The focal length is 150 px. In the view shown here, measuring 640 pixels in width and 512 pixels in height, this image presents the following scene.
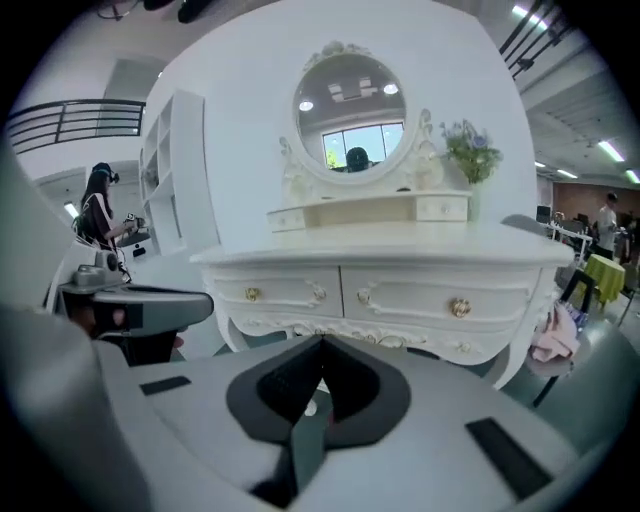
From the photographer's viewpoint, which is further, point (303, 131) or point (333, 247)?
point (303, 131)

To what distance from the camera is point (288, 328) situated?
31.8cm

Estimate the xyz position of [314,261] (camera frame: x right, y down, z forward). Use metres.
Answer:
(-0.013, 0.005, 0.237)

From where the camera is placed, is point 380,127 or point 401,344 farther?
point 380,127

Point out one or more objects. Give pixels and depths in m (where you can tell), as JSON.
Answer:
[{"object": "oval mirror", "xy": [350, 116]}, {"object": "dressing table", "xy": [401, 262], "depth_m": 0.191}]

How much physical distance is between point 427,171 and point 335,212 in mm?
374

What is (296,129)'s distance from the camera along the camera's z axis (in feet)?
1.746

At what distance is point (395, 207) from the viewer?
0.443 m

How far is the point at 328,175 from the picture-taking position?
21.73 inches

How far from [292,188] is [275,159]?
0.584 ft

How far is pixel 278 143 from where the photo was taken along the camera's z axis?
1.903ft

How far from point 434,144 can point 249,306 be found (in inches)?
30.99

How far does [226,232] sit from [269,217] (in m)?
0.551

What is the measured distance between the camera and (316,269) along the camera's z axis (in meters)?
0.252

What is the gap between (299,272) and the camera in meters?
0.264

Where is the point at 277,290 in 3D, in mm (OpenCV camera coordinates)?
(-91, 65, 295)

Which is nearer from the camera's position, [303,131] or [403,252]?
[403,252]

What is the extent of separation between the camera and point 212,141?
0.719 metres
